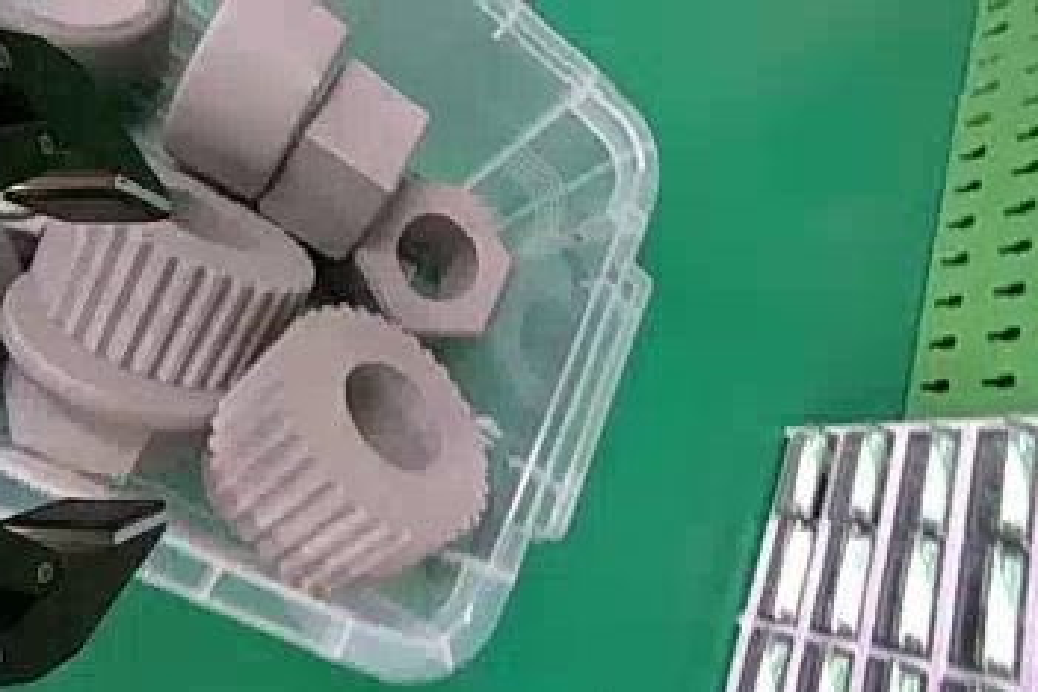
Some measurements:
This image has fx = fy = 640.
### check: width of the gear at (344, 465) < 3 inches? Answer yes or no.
no

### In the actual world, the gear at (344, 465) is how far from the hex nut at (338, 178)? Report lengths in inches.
Straight line: 5.6 inches.

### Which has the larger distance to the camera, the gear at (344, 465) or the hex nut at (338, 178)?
The hex nut sits farther back.

